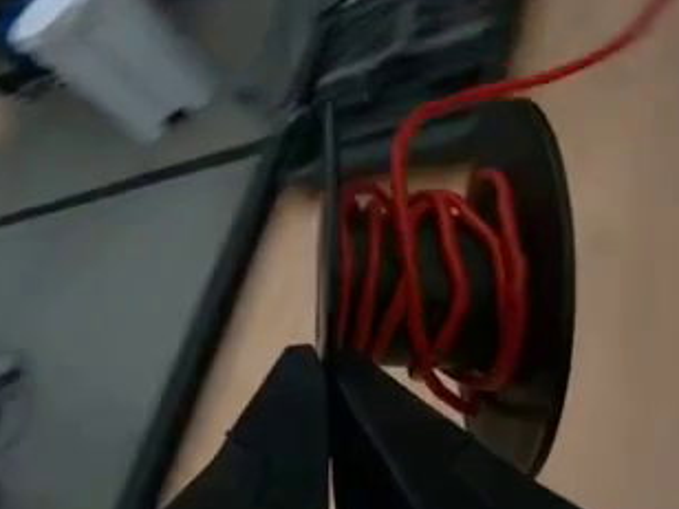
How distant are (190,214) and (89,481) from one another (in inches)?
33.57

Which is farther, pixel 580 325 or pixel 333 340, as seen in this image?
pixel 580 325

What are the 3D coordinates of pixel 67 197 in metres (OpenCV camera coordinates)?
(-1.131, -0.238, 2.864)

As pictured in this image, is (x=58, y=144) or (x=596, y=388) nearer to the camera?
(x=596, y=388)

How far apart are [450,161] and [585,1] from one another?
0.141m

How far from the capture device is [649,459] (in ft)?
0.985

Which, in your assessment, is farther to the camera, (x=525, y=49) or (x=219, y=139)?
(x=219, y=139)

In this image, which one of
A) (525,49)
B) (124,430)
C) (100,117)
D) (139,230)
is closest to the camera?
(525,49)

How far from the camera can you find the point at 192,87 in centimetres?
256.5

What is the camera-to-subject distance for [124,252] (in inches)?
91.79

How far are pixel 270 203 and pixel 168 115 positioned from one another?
2.202 m

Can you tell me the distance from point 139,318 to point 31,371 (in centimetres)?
50.1

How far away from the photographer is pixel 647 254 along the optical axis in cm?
35.3

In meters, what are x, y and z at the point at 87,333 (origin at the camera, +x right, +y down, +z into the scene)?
(-0.798, 0.250, 2.183)

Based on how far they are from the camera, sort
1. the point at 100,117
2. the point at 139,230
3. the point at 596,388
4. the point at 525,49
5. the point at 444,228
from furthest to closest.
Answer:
1. the point at 100,117
2. the point at 139,230
3. the point at 525,49
4. the point at 596,388
5. the point at 444,228

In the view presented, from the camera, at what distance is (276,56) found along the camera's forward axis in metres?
2.457

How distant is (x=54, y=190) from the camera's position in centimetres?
300.0

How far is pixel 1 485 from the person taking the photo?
198.8 cm

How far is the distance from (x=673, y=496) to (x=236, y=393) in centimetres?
26.2

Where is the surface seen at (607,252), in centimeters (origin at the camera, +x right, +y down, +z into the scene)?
(13.1, -0.1, 36.5)

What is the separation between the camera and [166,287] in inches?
81.31

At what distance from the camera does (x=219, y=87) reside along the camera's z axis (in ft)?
8.548

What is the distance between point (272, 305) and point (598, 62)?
25.5 cm
